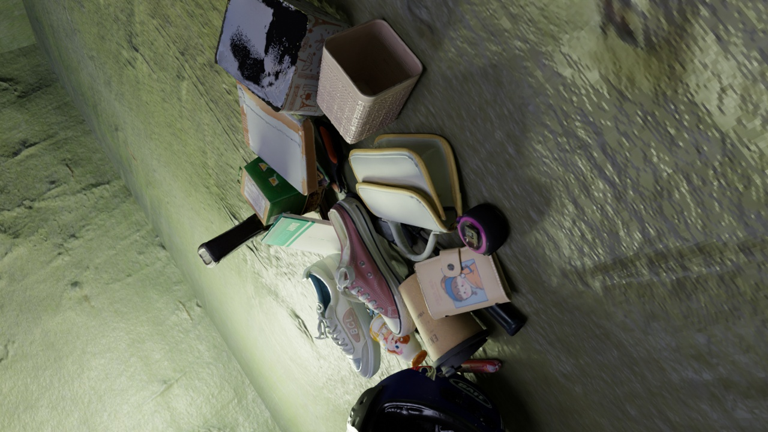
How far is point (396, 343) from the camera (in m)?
0.923
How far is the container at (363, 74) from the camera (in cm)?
66.0
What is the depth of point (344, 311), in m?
0.962
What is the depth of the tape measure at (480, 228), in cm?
65.1
